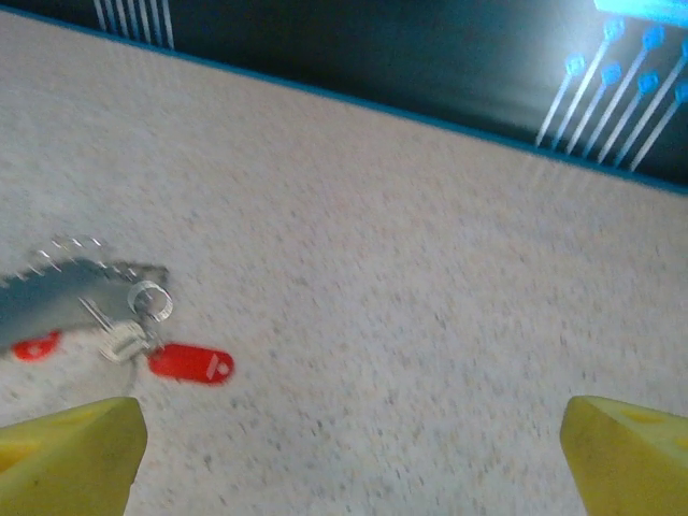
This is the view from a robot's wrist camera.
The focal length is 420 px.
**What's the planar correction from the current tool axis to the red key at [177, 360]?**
Left 9.9 cm, then down 8.6 cm

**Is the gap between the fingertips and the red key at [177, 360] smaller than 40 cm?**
Yes

